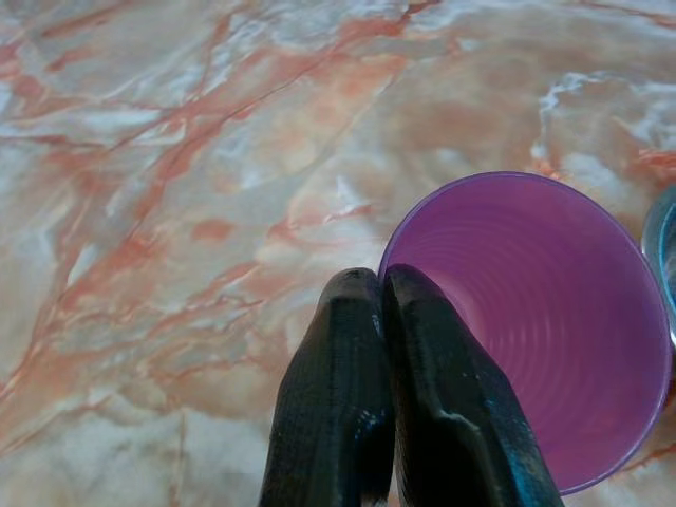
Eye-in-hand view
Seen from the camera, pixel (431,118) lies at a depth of 32 centimetres.
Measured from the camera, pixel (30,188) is 31 centimetres away.
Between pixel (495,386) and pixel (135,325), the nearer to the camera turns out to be pixel (495,386).
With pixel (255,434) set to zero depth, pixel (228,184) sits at 10 centimetres.
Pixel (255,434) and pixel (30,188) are 25 centimetres apart.
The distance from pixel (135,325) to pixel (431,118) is 24 centimetres.
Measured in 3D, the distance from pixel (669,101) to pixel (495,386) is 36 centimetres.
